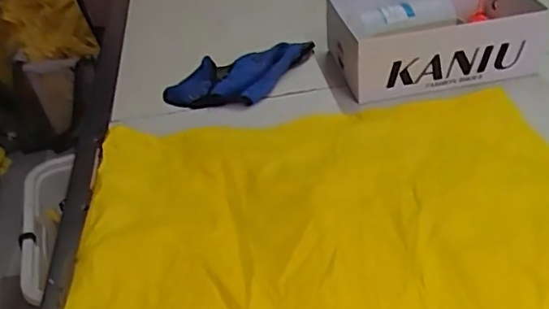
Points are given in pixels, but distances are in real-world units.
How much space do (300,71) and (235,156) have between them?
31.4 centimetres

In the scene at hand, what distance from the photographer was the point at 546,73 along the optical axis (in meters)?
1.107

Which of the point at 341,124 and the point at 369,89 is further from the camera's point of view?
the point at 369,89

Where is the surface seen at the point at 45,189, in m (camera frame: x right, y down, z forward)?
(-0.664, 0.100, 1.667)

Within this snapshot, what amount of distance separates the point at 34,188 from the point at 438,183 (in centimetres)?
129.9

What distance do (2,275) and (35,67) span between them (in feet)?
2.499

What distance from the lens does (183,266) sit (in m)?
0.717

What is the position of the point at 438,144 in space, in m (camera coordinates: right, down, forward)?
(0.252, -0.016, 0.882)

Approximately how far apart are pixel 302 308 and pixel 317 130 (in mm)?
349

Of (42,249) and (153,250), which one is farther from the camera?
(42,249)

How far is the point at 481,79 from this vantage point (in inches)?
43.63

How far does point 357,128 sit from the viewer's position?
3.042 ft

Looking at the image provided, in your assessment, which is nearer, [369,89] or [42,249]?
[369,89]

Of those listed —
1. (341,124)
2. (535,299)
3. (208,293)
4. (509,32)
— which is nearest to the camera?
(535,299)

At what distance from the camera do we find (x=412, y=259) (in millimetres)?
652

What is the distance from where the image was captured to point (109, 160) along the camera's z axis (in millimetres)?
895

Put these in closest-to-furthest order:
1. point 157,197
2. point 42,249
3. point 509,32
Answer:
1. point 157,197
2. point 509,32
3. point 42,249

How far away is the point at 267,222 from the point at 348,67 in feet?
1.404

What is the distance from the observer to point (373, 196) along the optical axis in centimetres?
76.2

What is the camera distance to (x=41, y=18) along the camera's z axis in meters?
2.178

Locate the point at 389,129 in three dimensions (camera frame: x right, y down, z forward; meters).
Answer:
(0.186, -0.040, 0.932)

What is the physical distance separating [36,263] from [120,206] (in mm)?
698

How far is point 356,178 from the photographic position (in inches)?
31.45
